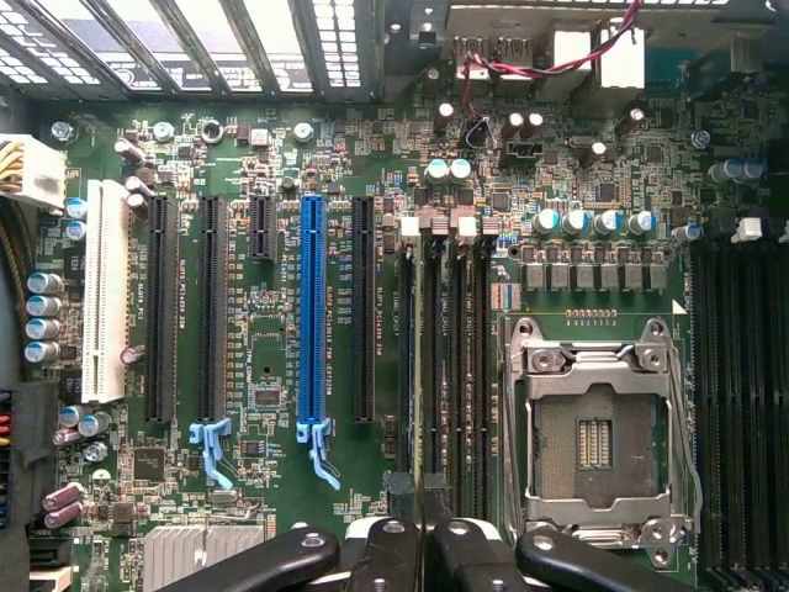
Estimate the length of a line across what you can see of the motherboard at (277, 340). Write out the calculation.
Physical size ~ 27.6 cm
Edges: (31, 343), (696, 335)
Size in the image = sqrt((696 - 31)**2 + (343 - 335)**2) = 665 px
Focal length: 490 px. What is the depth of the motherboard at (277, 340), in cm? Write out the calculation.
Depth = focal length * physical size / size in the image = 490 * 27.6 / 665 = 20.3 cm
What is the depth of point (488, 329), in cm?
20.3
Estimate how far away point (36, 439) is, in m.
0.182
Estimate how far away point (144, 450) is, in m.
0.198
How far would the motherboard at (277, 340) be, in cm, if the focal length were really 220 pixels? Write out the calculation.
Depth = focal length * physical size / size in the image = 220 * 27.6 / 665 = 9.1 cm
